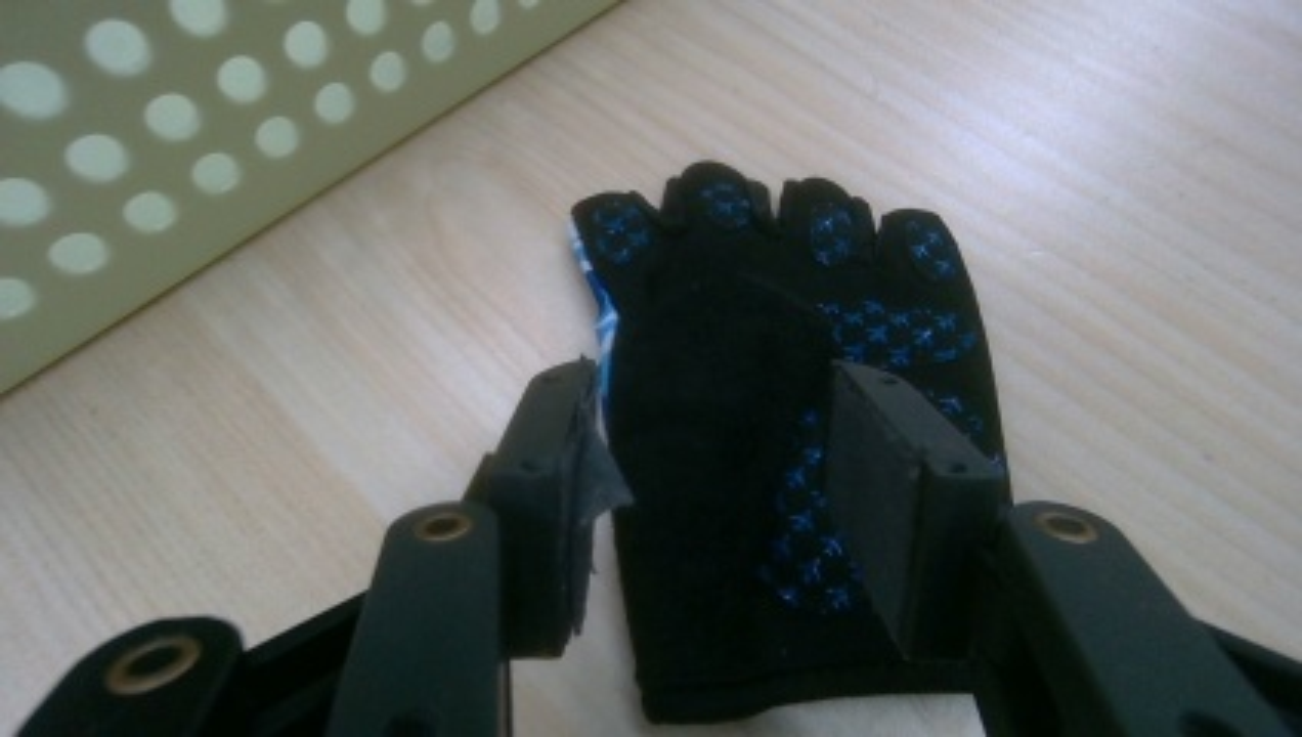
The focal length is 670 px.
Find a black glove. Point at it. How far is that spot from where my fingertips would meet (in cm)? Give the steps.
Where the fingertips would meet: pixel (702, 419), depth ≈ 11.2 cm
Black glove: pixel (753, 296), depth ≈ 14.7 cm
Ahead = object depth − fingertip depth = 14.7 − 11.2 = 3.5 cm
Right of the fingertips ≈ 1.4 cm
Down from the fingertips ≈ -2.5 cm
Straight-line distance = √(ahead² + right² + down²) = √(3.5² + 1.4² + (-2.5)²) = 4.5 cm
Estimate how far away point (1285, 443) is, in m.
0.15
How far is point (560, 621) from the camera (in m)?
0.07
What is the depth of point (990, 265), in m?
0.17
